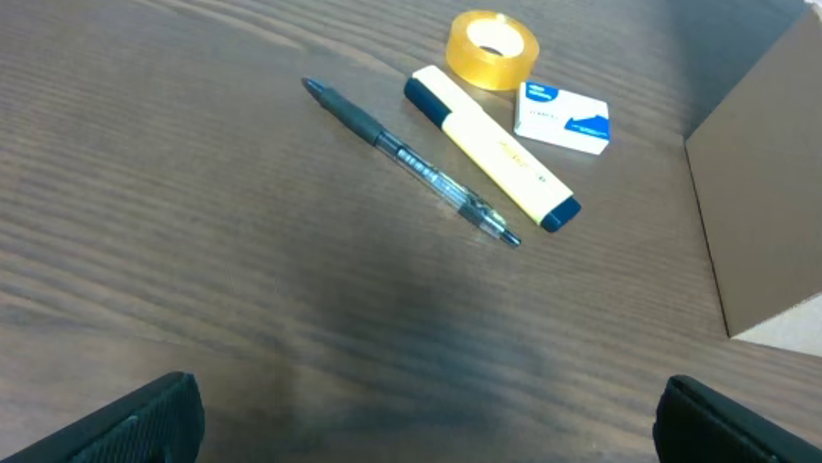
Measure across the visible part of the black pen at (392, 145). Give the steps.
Physical span ≈ 14.4 cm
Edge pixels: (305, 78), (519, 243)
Span in the image = √((519 − 305)² + (243 − 78)²) = 270 px
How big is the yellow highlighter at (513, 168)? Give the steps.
Physical span ≈ 11.6 cm
Edge pixels: (415, 72), (568, 221)
Span in the image = √((568 − 415)² + (221 − 72)²) = 214 px
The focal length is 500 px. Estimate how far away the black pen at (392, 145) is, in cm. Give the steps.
Depth = focal length × physical span ÷ span in the image = 500 × 14.4 ÷ 270 = 26.7 cm
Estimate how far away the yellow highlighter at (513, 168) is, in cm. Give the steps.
Depth = focal length × physical span ÷ span in the image = 500 × 11.6 ÷ 214 = 27.1 cm
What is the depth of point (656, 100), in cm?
33.3
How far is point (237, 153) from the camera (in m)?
0.239
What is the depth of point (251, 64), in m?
0.272
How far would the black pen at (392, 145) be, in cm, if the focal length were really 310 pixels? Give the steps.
Depth = focal length × physical span ÷ span in the image = 310 × 14.4 ÷ 270 = 16.5 cm
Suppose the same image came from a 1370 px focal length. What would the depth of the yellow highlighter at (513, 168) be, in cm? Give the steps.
Depth = focal length × physical span ÷ span in the image = 1370 × 11.6 ÷ 214 = 74.3 cm
